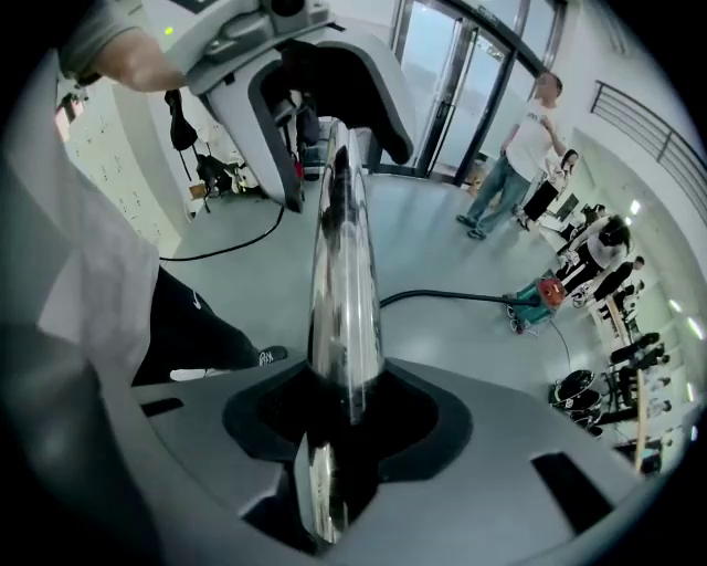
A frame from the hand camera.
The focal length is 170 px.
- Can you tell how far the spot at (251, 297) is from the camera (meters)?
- about 0.995 m
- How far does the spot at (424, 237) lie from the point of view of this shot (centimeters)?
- about 152.6 cm
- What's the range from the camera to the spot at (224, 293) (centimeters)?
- about 98.0 cm
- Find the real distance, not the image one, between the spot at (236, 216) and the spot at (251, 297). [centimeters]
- about 97.4 cm
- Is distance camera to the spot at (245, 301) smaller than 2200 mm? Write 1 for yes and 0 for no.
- 1
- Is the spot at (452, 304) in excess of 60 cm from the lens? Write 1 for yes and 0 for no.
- 1
